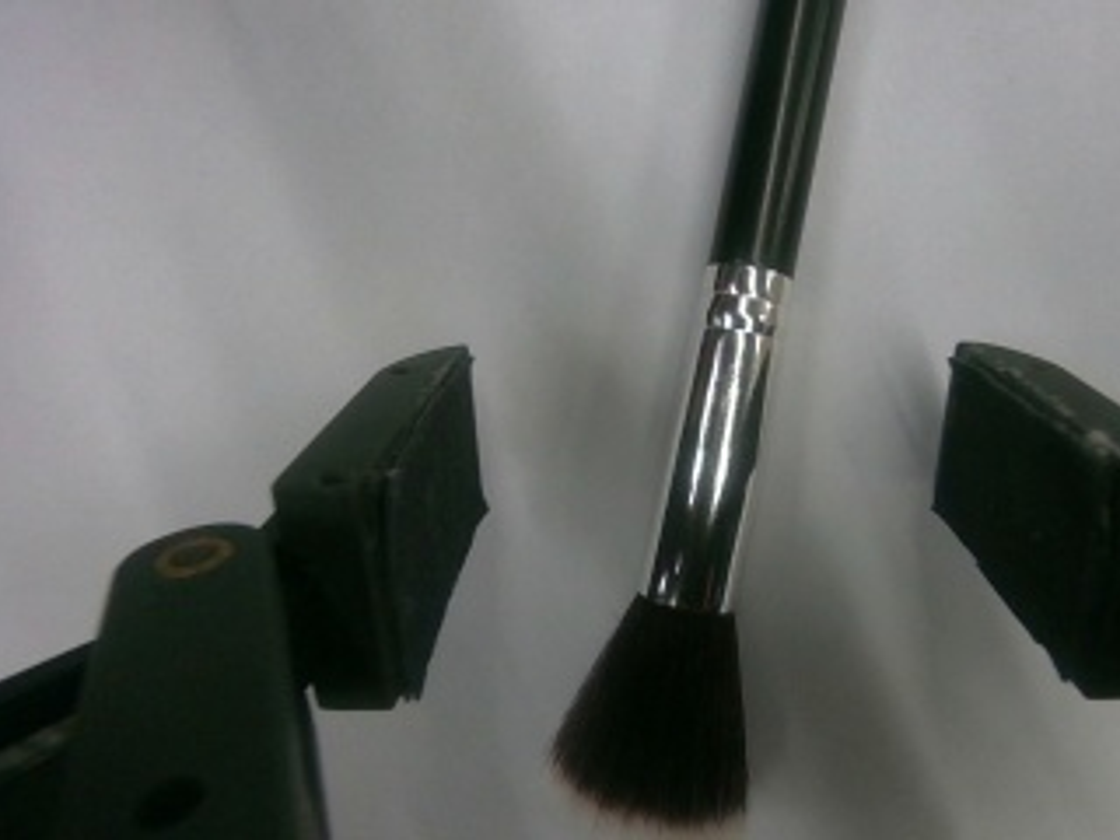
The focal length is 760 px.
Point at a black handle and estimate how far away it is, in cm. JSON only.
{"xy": [778, 127], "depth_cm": 10.4}
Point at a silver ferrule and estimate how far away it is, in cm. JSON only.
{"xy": [715, 453], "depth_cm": 10.3}
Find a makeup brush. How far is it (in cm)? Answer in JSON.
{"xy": [649, 743], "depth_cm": 9.8}
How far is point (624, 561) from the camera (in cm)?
11.5
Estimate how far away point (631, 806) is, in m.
0.098
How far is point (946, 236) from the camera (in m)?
0.112
